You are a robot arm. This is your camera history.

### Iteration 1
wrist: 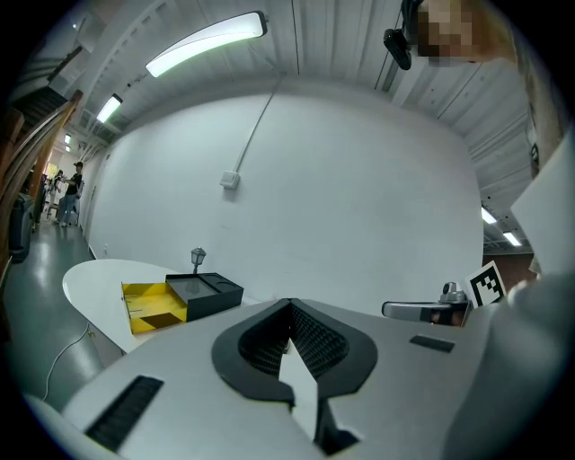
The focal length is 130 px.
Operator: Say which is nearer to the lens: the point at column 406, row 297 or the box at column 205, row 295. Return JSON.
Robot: {"result": "box at column 205, row 295"}
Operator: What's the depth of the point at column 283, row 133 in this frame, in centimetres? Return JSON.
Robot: {"result_cm": 73.8}
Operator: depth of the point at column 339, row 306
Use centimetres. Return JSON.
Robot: {"result_cm": 57.8}
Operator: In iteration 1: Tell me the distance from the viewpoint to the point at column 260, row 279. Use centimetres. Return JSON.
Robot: {"result_cm": 64.2}

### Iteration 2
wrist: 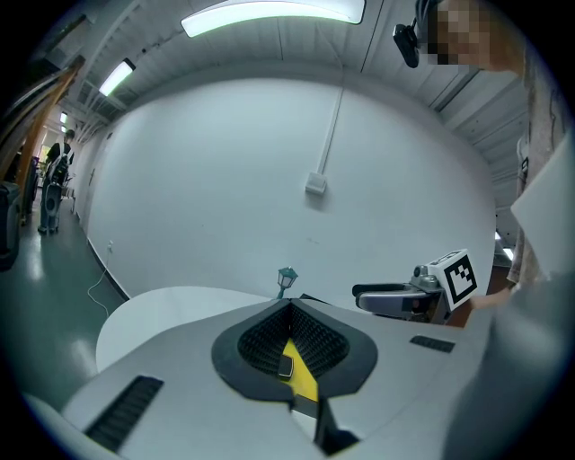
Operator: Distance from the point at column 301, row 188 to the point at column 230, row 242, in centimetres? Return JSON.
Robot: {"result_cm": 45.3}
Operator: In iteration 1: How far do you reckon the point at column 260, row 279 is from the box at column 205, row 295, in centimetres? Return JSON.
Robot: {"result_cm": 29.8}
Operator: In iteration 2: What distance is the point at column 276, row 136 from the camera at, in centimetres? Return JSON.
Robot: {"result_cm": 66.9}
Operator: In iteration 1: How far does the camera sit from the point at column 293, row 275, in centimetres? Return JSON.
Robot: {"result_cm": 62.5}
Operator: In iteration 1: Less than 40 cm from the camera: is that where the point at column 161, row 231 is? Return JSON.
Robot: {"result": false}
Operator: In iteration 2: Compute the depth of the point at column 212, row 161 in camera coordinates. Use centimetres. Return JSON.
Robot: {"result_cm": 69.5}
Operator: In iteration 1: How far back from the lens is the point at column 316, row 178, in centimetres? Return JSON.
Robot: {"result_cm": 67.5}
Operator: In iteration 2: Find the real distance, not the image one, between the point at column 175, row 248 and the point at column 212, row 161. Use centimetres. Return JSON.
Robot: {"result_cm": 57.9}
